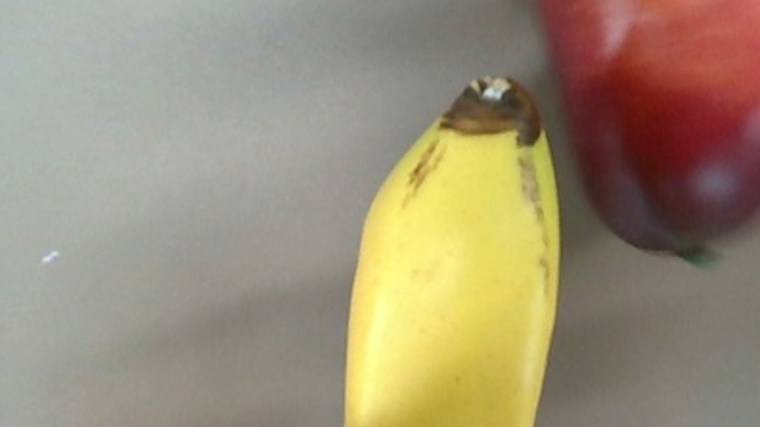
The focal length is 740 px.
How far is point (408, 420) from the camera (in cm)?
12.8
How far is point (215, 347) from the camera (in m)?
0.232
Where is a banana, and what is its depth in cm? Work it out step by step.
Location: (454, 290)
Opposite edges: (347, 375), (538, 394)
Apparent size = sqrt((538 - 347)**2 + (394 - 375)**2) = 192 px
True size ~ 3.4 cm
Depth = focal length * true size / apparent size = 740 * 3.4 / 192 = 13.1 cm
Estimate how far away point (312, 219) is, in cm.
21.3
